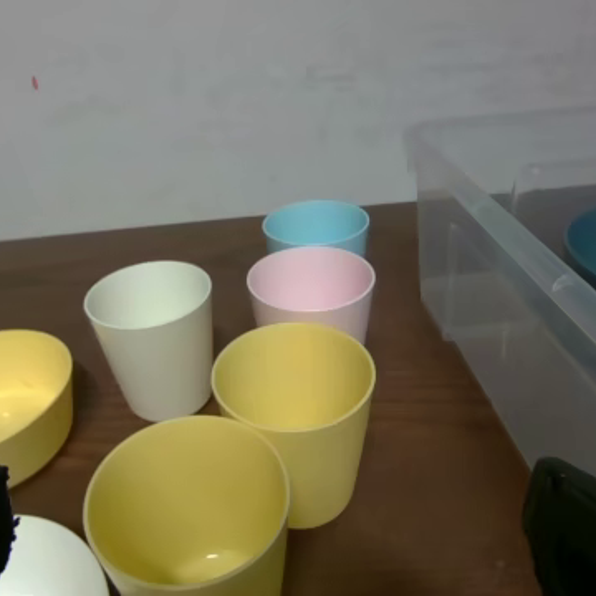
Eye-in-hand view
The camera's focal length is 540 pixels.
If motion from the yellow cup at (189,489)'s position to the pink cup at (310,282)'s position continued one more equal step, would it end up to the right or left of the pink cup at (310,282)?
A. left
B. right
B. right
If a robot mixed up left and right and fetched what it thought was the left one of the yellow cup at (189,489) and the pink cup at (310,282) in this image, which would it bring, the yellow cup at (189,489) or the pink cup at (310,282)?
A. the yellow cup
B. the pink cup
B. the pink cup
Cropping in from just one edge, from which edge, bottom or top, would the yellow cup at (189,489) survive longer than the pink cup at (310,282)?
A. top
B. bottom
A. top
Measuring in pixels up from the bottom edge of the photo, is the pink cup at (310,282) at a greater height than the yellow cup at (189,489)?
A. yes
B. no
A. yes
